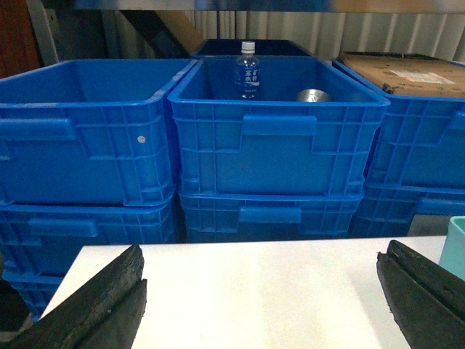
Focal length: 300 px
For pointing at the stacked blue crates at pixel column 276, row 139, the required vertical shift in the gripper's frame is down.
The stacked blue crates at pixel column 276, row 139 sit 0.430 meters from the camera.
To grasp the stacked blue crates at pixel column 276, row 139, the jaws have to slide right.
